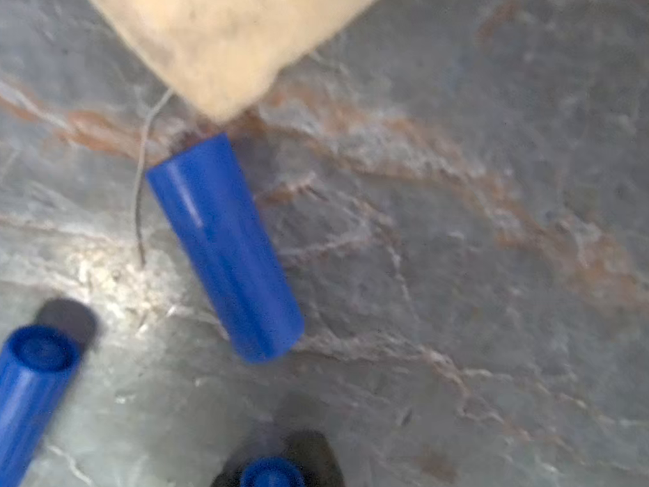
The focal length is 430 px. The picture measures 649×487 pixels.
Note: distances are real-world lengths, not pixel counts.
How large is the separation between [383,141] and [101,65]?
0.157 ft

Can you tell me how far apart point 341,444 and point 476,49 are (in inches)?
2.93

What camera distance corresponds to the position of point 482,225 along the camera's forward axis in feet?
0.265

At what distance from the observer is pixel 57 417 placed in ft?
0.276

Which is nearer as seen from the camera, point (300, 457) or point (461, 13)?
point (461, 13)

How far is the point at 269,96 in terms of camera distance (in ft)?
0.231

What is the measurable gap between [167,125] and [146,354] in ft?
0.138

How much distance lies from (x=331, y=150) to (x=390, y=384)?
0.046 metres

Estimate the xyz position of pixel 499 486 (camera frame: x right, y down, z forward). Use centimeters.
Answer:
(3.8, 5.0, 9.9)

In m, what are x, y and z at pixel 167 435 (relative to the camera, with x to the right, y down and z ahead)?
(-0.034, 0.038, 0.088)

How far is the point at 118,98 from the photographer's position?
6.8cm

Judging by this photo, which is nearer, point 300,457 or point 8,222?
point 8,222

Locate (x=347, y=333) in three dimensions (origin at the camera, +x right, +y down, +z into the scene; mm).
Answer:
(4, 16, 85)

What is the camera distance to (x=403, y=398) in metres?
0.090

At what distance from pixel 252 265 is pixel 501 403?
60 millimetres

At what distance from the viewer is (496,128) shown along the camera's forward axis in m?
0.076

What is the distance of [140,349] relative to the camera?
81 mm

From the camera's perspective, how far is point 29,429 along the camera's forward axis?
0.073 m

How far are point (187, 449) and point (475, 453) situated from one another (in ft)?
0.203

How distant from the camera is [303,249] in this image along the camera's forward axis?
7.9 cm
